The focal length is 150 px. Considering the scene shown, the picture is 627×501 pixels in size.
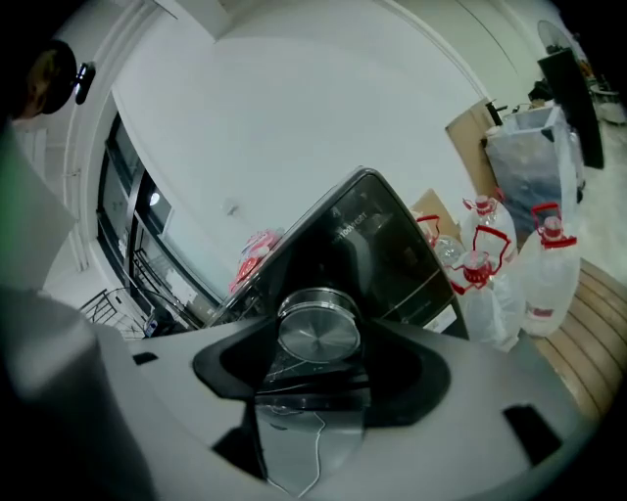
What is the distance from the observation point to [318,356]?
0.097 meters

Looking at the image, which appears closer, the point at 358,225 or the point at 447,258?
the point at 358,225

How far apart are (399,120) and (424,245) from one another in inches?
37.73

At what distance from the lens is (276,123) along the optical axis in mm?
666

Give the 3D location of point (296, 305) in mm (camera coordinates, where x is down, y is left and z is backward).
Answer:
(39, 14, -93)

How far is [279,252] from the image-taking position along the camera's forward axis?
0.322ft

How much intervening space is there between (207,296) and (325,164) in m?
1.885

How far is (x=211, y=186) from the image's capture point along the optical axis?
0.813m

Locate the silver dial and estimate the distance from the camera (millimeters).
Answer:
(318, 334), 94 millimeters

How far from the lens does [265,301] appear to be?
0.110 metres

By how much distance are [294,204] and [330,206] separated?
0.791 m

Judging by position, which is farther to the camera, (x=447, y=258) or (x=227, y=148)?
(x=227, y=148)

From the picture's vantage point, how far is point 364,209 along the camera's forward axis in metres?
0.087

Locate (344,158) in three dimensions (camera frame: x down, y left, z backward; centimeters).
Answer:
(-48.1, -14.5, -72.2)

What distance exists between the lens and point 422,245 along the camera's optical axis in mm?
90

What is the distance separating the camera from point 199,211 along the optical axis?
0.879 meters

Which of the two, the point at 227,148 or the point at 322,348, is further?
the point at 227,148

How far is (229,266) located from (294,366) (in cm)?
109.9
